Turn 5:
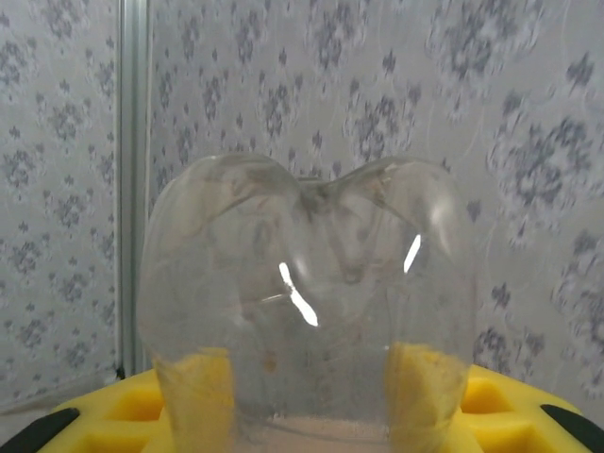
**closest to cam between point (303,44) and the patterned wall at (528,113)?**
the patterned wall at (528,113)

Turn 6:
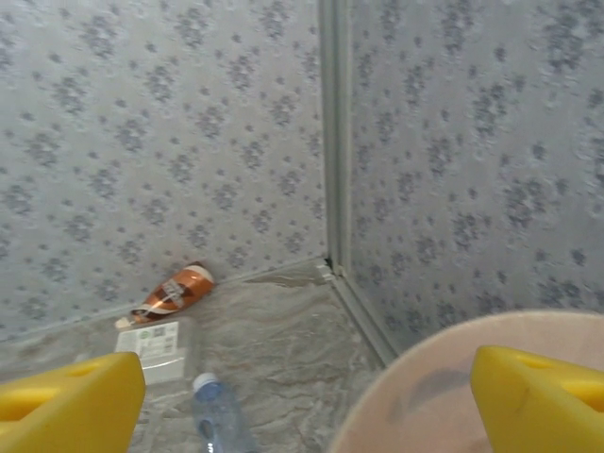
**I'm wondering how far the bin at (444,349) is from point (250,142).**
48.3 centimetres

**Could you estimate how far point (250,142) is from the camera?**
60.0 centimetres

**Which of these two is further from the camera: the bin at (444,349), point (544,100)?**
point (544,100)

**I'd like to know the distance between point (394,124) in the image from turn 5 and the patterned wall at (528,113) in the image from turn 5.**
8.6 centimetres

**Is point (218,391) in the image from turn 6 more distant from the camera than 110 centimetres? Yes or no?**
no

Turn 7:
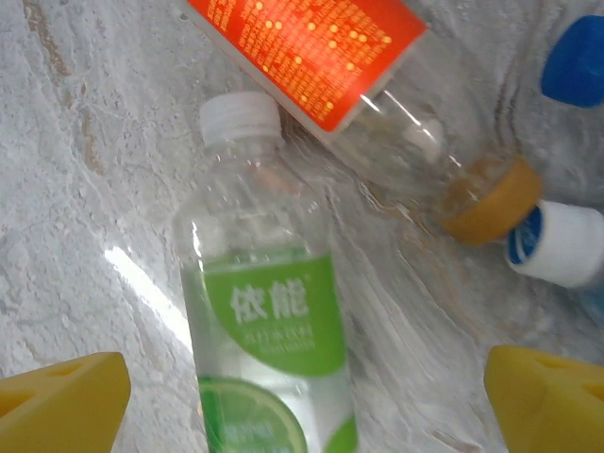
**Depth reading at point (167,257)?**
18.2 centimetres

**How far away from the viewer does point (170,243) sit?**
18.2 centimetres

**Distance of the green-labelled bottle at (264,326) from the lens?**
12.4 centimetres

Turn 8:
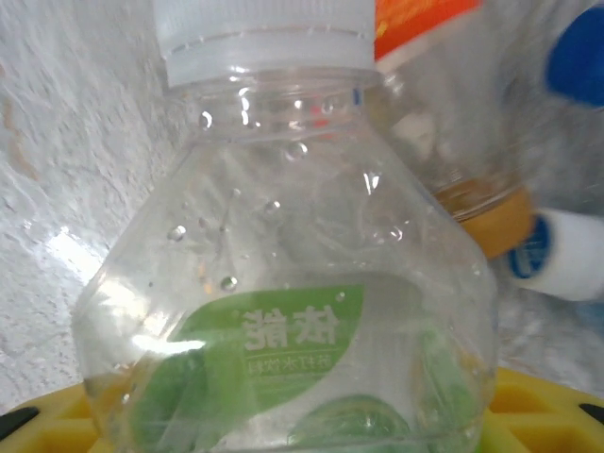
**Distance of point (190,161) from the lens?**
14.6 centimetres

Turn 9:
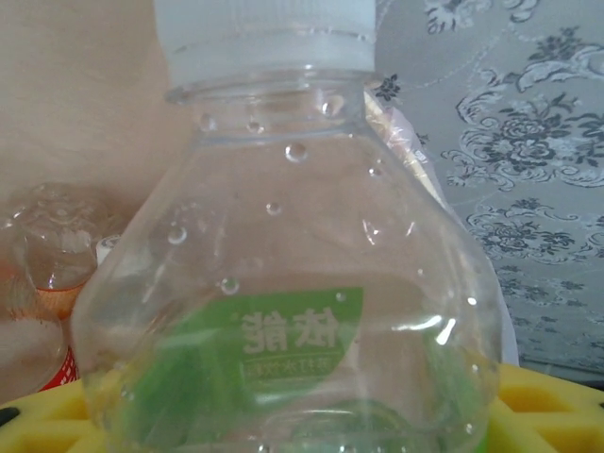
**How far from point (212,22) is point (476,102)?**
9.1 centimetres

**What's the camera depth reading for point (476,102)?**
12.8 centimetres

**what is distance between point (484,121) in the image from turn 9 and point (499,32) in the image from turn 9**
3.7 centimetres

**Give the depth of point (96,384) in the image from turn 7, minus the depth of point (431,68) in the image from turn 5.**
-16.3 centimetres

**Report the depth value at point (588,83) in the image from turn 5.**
18.9 centimetres

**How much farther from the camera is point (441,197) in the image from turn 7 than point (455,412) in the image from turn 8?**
8.0 centimetres

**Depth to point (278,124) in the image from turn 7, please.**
14.6 centimetres

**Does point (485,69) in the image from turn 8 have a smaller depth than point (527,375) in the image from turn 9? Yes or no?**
no

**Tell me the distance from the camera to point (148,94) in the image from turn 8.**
15.0 centimetres

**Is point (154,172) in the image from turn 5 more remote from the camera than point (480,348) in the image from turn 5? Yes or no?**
yes

